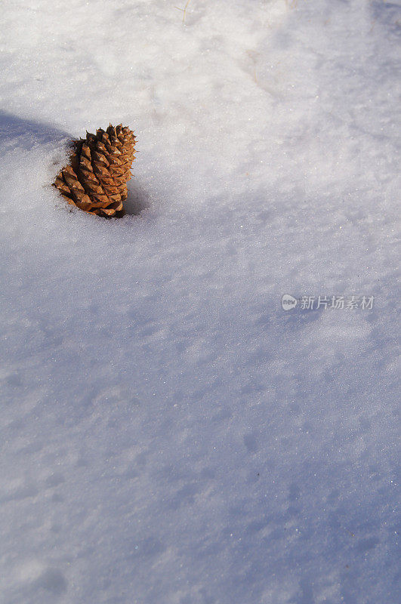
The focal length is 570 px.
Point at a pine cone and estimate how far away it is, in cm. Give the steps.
Location: (100, 171)
Endpoints: (83, 209), (120, 124)
Span in pixels = √((120 - 83)² + (209 - 124)²) = 93 px
Physical span ≈ 8.0 cm
Distance from the camera = focal length × physical span / span in pixels = 570 × 8.0 / 93 = 49.0 cm
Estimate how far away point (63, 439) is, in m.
0.389
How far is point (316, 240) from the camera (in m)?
0.506
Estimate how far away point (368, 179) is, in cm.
55.6
